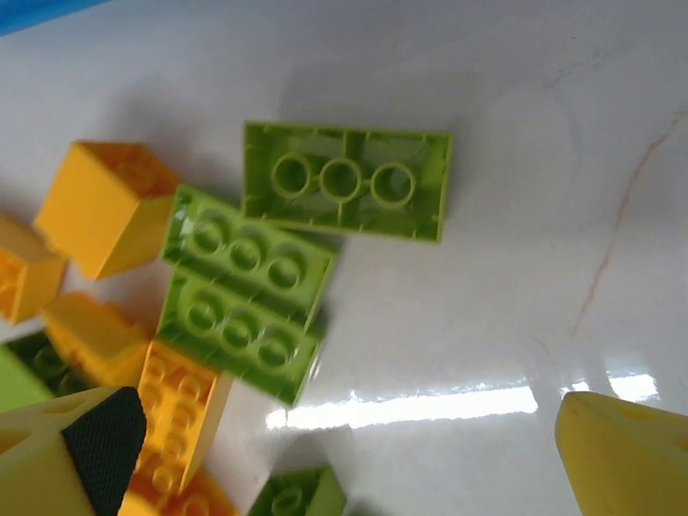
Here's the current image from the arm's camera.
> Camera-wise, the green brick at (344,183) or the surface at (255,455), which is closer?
the green brick at (344,183)
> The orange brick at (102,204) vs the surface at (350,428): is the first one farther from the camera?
nope
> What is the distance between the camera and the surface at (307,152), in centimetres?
I'd estimate 14 centimetres.
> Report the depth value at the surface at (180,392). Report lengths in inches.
Its depth is about 6 inches.
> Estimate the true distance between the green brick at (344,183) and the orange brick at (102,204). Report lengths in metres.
Roughly 0.08 metres.
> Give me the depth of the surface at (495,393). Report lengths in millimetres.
The camera is 152 millimetres from the surface at (495,393).
